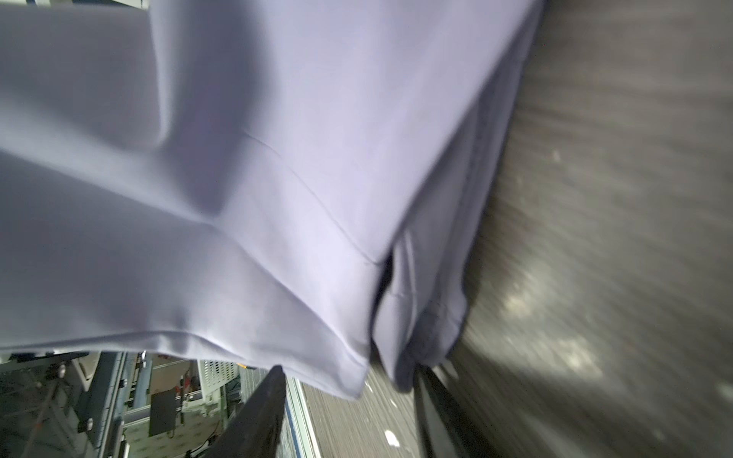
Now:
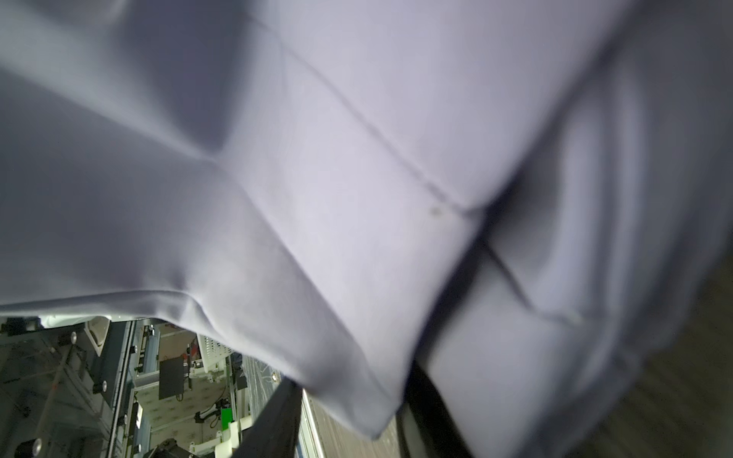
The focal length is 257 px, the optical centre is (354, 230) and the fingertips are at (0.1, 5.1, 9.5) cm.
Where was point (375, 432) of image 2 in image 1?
[357, 392]
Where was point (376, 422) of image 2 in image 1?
[356, 385]
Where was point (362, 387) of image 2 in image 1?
[344, 364]
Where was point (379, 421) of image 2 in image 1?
[358, 384]
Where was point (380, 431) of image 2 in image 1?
[360, 390]
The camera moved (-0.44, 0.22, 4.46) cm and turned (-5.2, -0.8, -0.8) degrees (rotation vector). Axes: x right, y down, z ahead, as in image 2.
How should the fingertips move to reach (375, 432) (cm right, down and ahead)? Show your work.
Same point in image 1: (357, 392)
Lens distortion: small
With the camera's turn undone = (357, 392) rotated by (5.2, 0.8, 0.8) degrees = (358, 361)
Shift in y = 361 − 432 = -71 px
Pixels from centre = 361 − 230 = 131 px
Depth = (focal length × move down − pixels from centre × move ahead) ÷ shift = (257 × 0.22 − 131 × 4.46) ÷ (-71) = (56.54 − 584.26) ÷ (-71) = -527.72 ÷ (-71) = 7.4 cm
Right of the camera ≈ 0.6 cm
Down from the camera ≈ 5.5 cm
From the fingertips = (right, down, depth) − fingertips = (0.6, 5.5, 7.4) − (0.1, 5.1, 9.5) = (0.5, 0.4, -2.1) cm
Between the fingers? yes
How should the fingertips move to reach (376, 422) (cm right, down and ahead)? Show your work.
Same point in image 1: (356, 385)
Lens distortion: small
With the camera's turn undone = (356, 385) rotated by (5.2, 0.8, 0.8) degrees = (358, 355)
Shift in y = 355 − 422 = -67 px
Pixels from centre = 355 − 230 = 125 px
Depth = (focal length × move down − pixels from centre × move ahead) ÷ shift = (257 × 0.22 − 125 × 4.46) ÷ (-67) = (56.54 − 557.5) ÷ (-67) = -500.96 ÷ (-67) = 7.5 cm
Right of the camera ≈ 0.7 cm
Down from the camera ≈ 5.2 cm
From the fingertips = (right, down, depth) − fingertips = (0.7, 5.2, 7.5) − (0.1, 5.1, 9.5) = (0.6, 0.1, -2.0) cm
Between the fingers? yes
